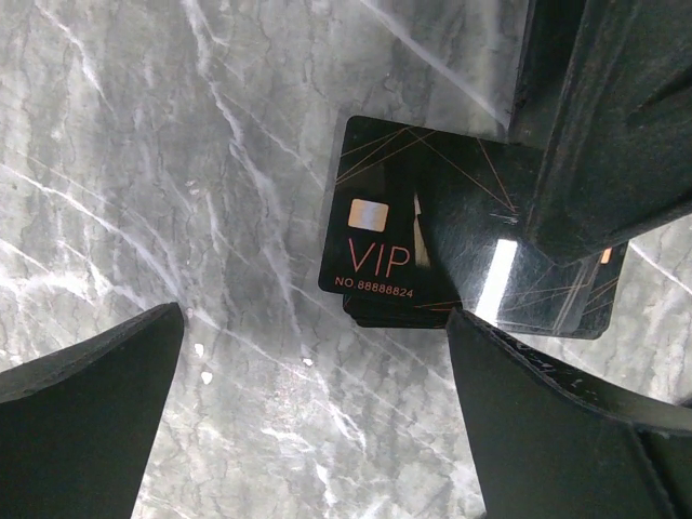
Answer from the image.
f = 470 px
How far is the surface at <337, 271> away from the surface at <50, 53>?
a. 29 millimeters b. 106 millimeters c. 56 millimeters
b. 106 millimeters
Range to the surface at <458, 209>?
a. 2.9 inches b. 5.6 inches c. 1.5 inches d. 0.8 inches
b. 5.6 inches
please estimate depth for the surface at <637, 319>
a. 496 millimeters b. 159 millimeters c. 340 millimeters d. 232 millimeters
b. 159 millimeters
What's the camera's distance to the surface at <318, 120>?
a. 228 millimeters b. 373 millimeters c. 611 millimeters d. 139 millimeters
d. 139 millimeters
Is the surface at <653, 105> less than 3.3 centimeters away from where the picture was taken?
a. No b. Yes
a. No
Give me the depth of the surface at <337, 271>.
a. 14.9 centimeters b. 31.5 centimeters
a. 14.9 centimeters
